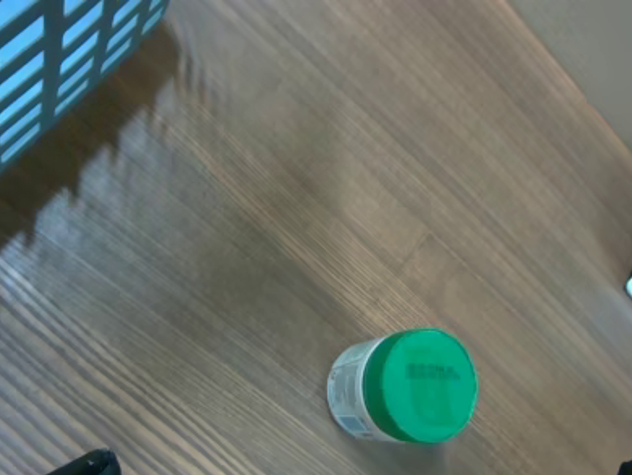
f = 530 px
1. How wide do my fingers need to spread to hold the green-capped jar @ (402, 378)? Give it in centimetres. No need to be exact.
Something like 6 cm.
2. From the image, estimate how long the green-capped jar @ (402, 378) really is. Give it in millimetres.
Looks like 98 mm.
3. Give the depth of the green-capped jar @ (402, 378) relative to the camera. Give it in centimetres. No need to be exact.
Approximately 29 cm.
